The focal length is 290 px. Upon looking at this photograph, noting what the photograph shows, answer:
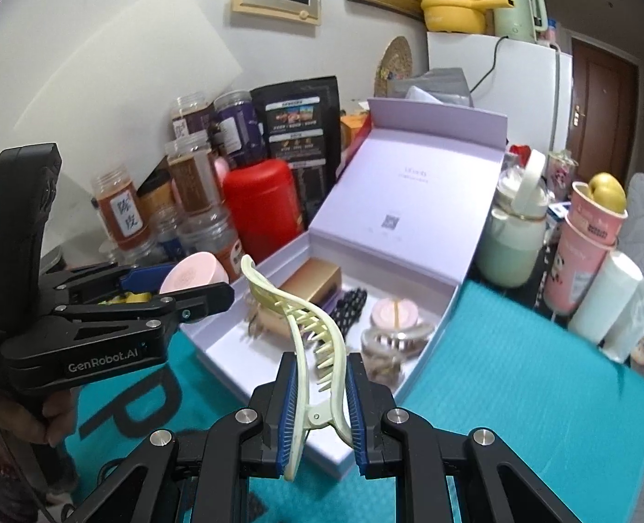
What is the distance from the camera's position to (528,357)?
0.249 m

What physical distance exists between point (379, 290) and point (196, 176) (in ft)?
0.914

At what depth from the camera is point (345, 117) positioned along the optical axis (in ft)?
2.026

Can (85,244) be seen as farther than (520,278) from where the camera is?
Yes

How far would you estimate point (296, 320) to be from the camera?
0.435 ft

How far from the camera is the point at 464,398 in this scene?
0.235 meters

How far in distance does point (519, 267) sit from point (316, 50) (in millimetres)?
650

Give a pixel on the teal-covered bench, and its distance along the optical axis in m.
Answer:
[536, 377], 0.229 m

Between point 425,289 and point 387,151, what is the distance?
223mm

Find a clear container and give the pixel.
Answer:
(393, 340)

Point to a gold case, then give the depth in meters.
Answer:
(312,284), 0.314 meters

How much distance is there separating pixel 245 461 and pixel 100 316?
10.3 centimetres

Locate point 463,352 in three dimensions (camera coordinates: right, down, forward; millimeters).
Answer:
(157, 98, 277)

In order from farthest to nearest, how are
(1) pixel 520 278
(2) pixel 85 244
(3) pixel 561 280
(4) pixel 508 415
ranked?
(2) pixel 85 244 > (1) pixel 520 278 > (3) pixel 561 280 > (4) pixel 508 415

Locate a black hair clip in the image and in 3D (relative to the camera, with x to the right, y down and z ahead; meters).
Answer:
(351,307), at (0.034, 0.053, 0.322)

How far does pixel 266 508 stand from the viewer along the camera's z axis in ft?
0.564

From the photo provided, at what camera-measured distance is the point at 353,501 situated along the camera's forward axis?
174 millimetres

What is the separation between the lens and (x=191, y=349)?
325 mm

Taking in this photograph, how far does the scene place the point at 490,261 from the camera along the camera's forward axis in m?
0.348

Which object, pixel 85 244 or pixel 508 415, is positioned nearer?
pixel 508 415

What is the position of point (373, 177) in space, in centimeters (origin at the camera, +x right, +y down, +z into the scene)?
(7.4, -12.3, 39.7)
